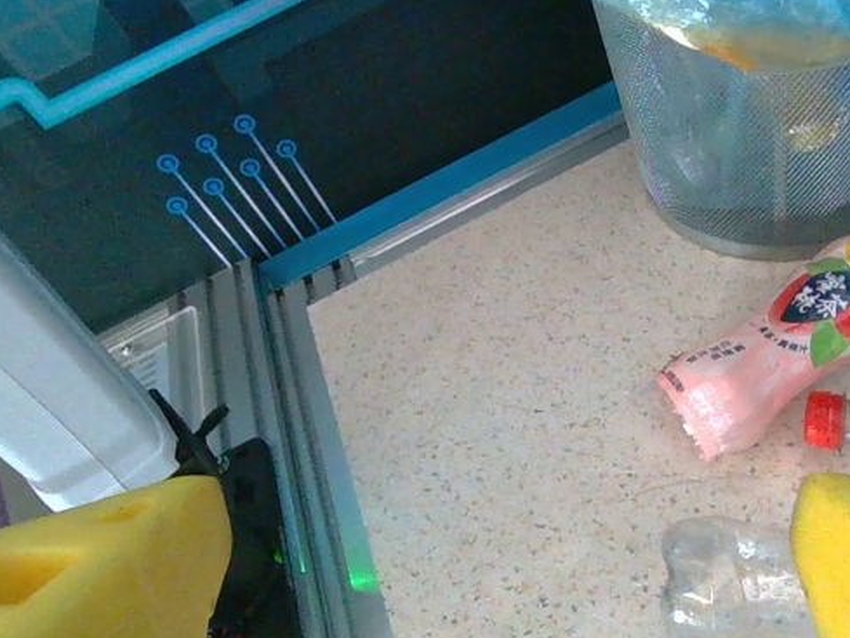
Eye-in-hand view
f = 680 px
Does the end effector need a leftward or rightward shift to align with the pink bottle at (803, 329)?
right
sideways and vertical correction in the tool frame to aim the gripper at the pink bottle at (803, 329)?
right: 16.6 cm / down: 12.9 cm
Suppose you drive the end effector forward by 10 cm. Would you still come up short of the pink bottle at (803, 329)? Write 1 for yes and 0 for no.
1
